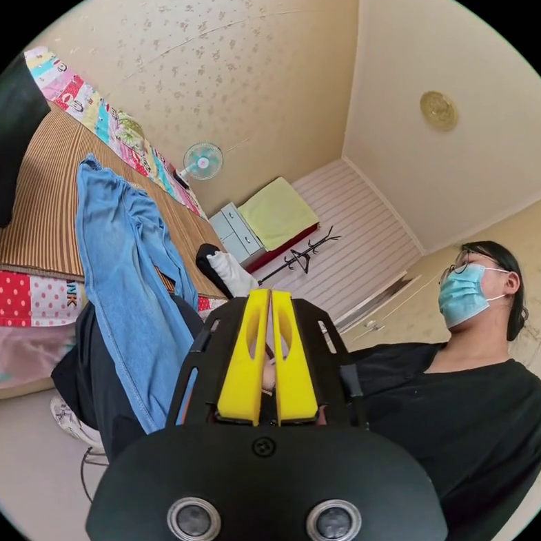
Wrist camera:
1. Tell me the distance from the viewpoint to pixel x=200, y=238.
1.51 m
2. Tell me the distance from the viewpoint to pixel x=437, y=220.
2.38 m
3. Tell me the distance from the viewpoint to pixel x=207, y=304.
1.01 m
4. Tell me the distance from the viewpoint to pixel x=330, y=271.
3.37 m
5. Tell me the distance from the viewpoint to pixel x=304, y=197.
3.65 m
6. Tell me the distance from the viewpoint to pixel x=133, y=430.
0.22 m
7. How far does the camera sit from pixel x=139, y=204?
0.86 m
